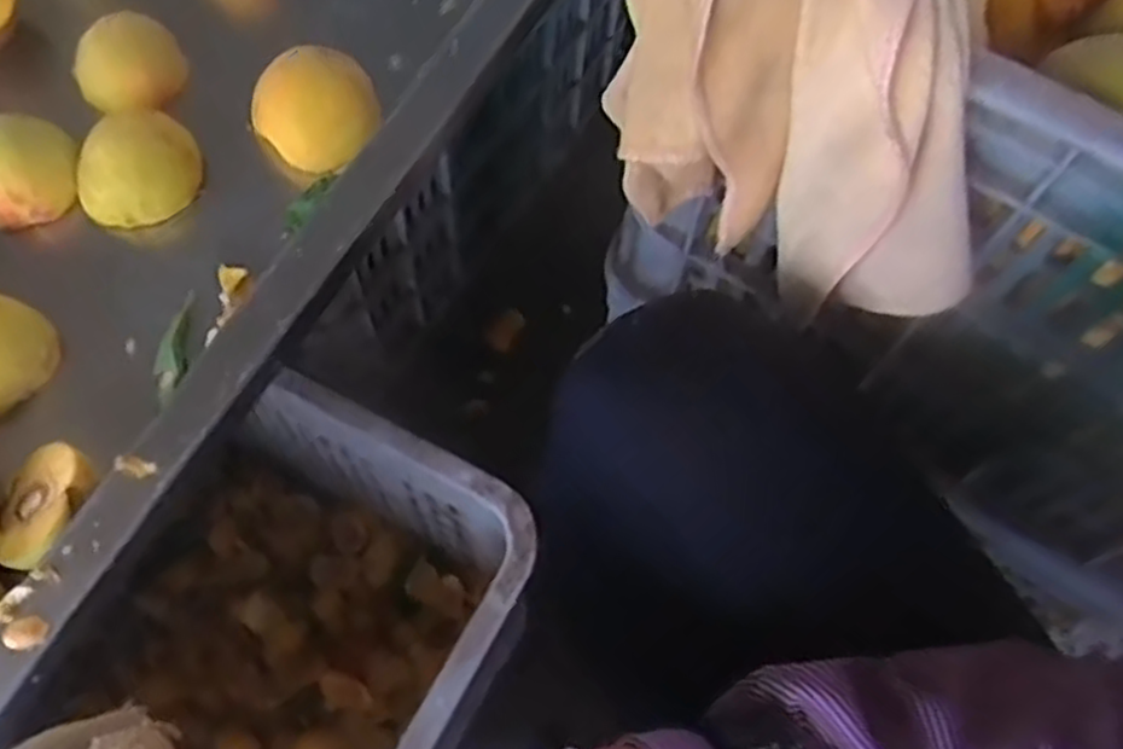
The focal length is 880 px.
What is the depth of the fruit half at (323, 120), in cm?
46.7
